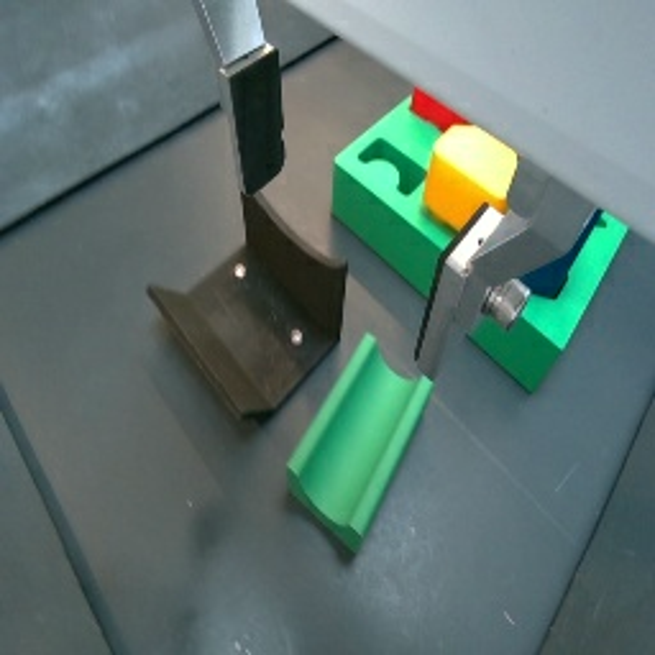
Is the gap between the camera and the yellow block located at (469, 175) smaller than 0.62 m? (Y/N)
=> Y
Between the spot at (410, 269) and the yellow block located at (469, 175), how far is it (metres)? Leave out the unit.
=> 0.088
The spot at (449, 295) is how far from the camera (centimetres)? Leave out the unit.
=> 11.4
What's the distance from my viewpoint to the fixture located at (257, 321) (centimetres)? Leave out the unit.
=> 34.2
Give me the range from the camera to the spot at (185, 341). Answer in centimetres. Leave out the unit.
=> 29.6
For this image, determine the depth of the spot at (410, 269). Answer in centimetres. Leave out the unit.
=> 36.6
